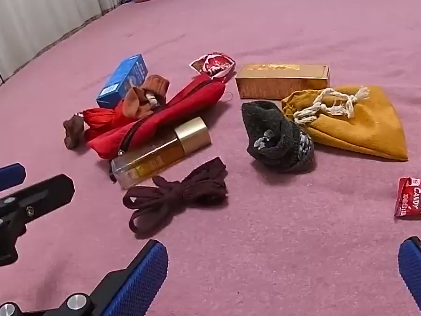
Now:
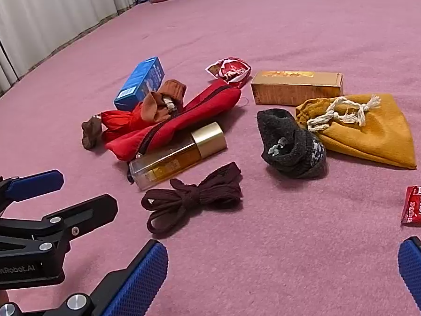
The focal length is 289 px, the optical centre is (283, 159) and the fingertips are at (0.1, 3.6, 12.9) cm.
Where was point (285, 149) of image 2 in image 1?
[271, 142]
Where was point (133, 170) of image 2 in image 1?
[115, 168]
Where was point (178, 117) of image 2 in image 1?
[160, 113]
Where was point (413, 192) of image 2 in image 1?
[406, 184]
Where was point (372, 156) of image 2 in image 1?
[362, 148]
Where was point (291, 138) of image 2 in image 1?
[277, 130]
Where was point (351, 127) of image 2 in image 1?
[339, 118]
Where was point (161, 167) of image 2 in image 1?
[144, 164]
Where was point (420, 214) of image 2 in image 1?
[414, 206]
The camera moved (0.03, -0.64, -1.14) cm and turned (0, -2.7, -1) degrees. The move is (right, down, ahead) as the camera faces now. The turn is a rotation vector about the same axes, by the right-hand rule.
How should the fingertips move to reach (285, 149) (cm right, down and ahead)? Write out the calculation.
In image 1: (271, 142)
Lens distortion: small
With the camera's turn undone = (271, 142) rotated by (0, 2.7, 1) degrees = (285, 142)
Shift in y = 142 − 149 = -7 px, too small to triangulate
Estimated depth ≈ 27.4 cm
Right of the camera = (x − centre x) × depth ÷ focal length = (285 − 283) × 27.4 ÷ 289 = 0.2 cm
Down from the camera = (y − centre y) × depth ÷ focal length = (149 − 159) × 27.4 ÷ 289 = -0.9 cm
Offset = (right, down, depth) − fingertips = (0.2, -0.9, 27.4) − (0.1, 3.6, 12.9) = (0.1, -4.5, 14.5) cm
Would closing now pinch that exact spot? no
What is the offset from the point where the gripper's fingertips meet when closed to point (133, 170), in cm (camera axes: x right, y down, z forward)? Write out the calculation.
In image 1: (115, 168)
Lens distortion: too large to triangulate
Estimated depth ≈ 30.3 cm
Right of the camera ≈ -17.4 cm
Down from the camera ≈ 1.3 cm
Offset = (right, down, depth) − fingertips = (-17.4, 1.3, 30.3) − (0.1, 3.6, 12.9) = (-17.5, -2.3, 17.4) cm
Would closing now pinch that exact spot? no
